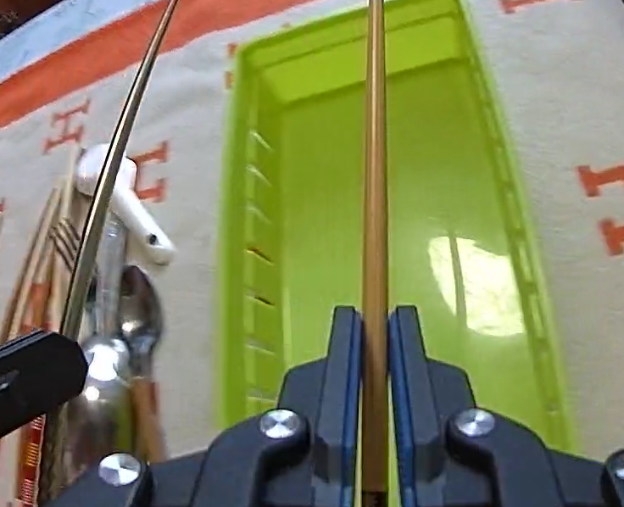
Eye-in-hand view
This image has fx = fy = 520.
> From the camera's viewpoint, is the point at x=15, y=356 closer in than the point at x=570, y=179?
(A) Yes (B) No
A
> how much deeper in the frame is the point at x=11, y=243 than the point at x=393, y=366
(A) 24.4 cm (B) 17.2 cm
A
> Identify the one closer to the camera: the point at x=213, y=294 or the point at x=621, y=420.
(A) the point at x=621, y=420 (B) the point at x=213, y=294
A
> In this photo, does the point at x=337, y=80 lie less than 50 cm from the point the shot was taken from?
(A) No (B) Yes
B
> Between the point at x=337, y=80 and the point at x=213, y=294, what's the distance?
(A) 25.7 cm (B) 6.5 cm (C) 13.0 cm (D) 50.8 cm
C
